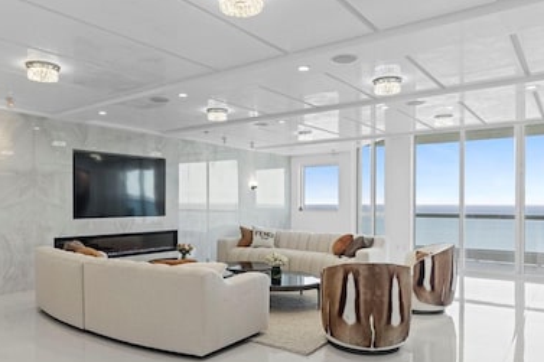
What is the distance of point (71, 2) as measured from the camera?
3098 millimetres

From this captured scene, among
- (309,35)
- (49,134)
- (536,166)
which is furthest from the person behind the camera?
(536,166)

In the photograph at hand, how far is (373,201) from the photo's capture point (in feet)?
35.0

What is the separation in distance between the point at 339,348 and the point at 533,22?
312cm

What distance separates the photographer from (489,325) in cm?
511

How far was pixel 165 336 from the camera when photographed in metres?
3.95

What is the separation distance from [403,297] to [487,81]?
2775mm

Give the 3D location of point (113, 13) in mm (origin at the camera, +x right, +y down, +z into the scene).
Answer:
(-1168, -1220, 3293)

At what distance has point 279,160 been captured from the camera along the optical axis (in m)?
11.9

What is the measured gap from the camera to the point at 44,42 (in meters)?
3.80

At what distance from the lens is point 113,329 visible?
4253 mm

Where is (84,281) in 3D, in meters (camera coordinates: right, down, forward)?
(-1.96, 1.06, 4.52)

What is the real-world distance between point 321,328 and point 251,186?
6.46 meters

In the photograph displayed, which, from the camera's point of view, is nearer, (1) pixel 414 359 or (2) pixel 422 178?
(1) pixel 414 359

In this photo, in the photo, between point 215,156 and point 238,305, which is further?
point 215,156

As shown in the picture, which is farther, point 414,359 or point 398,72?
point 398,72

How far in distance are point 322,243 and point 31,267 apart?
4.99m

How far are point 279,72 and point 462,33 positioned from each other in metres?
1.72

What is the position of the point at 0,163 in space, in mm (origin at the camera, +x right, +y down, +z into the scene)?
(-3890, -243, 6230)

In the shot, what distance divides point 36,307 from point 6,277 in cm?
117

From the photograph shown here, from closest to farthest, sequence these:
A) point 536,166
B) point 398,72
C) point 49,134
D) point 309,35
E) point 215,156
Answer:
point 309,35
point 398,72
point 49,134
point 536,166
point 215,156

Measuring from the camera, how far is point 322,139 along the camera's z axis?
9520mm

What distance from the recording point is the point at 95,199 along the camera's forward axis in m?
7.42
